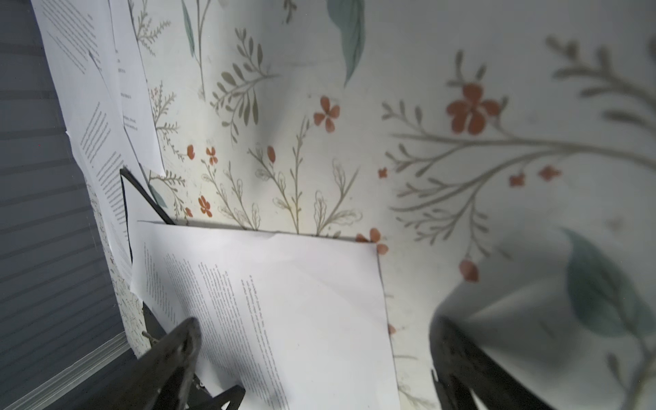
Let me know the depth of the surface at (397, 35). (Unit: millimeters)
~72 mm.
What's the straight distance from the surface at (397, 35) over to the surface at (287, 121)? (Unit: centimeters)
~5.4 cm.
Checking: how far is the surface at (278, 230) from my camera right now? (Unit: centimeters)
~13.6 cm.
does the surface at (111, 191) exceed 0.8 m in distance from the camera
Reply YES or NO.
NO.
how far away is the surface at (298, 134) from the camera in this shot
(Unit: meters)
~0.106 m.
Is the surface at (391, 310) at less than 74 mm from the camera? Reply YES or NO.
NO.
